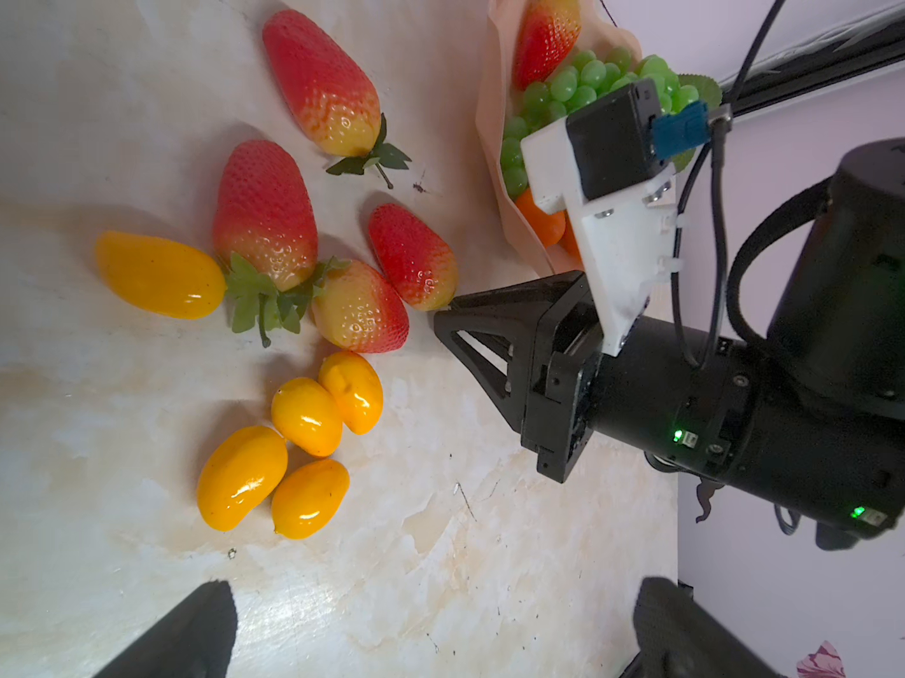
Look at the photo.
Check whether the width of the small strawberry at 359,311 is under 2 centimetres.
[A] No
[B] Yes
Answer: [A]
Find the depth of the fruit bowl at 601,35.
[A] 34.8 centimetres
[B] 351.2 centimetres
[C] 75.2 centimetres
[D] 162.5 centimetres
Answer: [A]
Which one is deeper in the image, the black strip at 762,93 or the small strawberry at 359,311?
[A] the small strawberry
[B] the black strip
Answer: [B]
